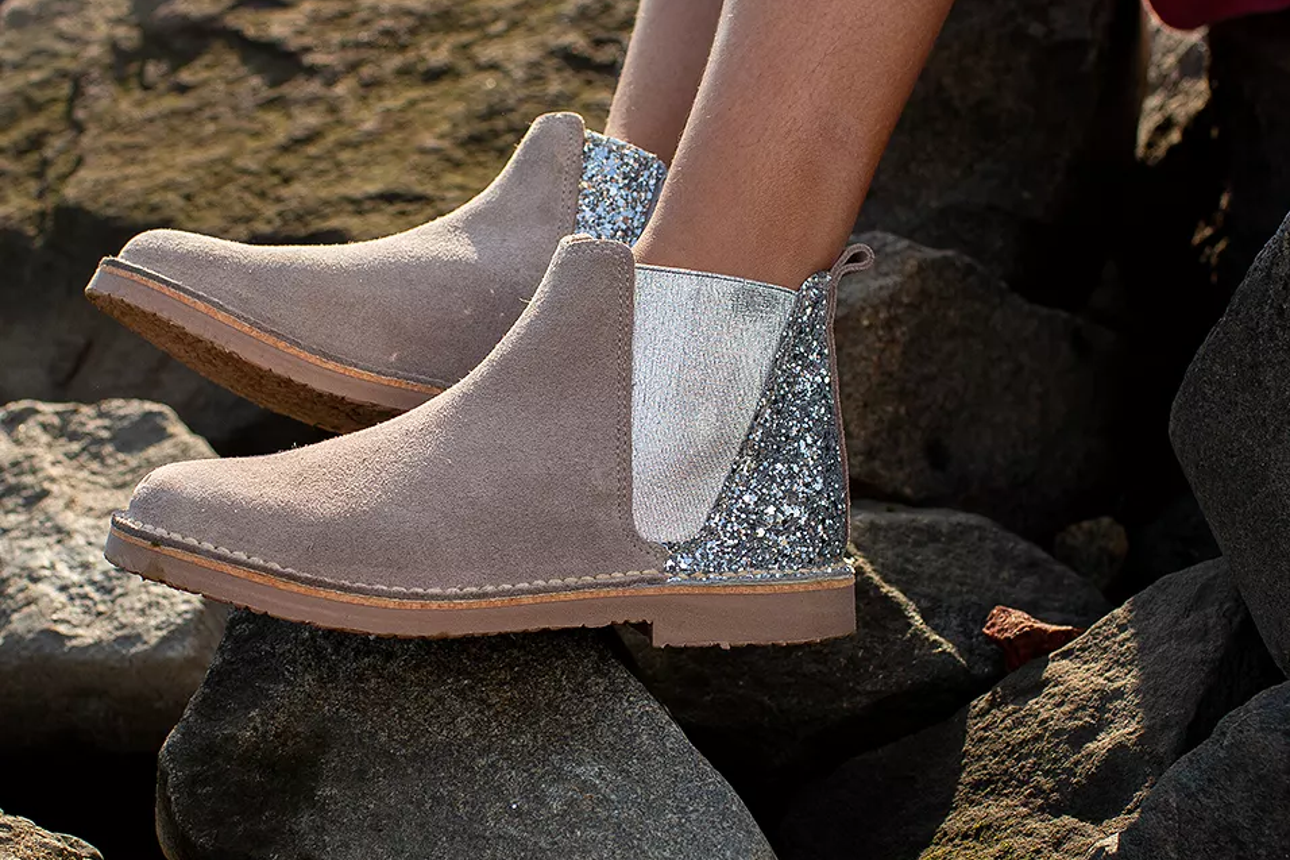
What would a ruler say the crepe rubber sole at 509,612 is, lengthwise (centimeters)? Answer in a sentence.
The true length of the crepe rubber sole at 509,612, not its pixel size, is 26cm.
From the camera, how far is the glitter heel panel at 784,458 (centimeters)? Answer in a sentence.
The glitter heel panel at 784,458 appears at a camera distance of 99cm.
What would the glitter heel panel at 784,458 measure tip to tip (centimeters)? Answer in a sentence.
Judging from the image, the glitter heel panel at 784,458 is about 13cm long.
how long the taupe suede ankle boot at 559,481 in real life
Answer in centimeters. Answer in a sentence.
The longest side of the taupe suede ankle boot at 559,481 is approximately 26cm.
